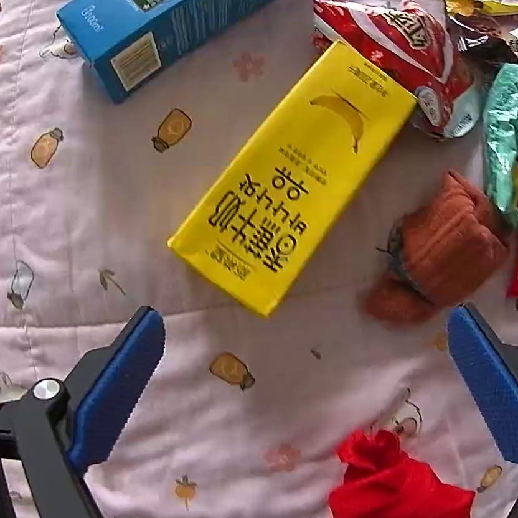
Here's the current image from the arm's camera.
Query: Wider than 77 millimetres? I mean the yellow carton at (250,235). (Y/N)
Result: N
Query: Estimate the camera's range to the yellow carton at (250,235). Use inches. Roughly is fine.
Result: 6
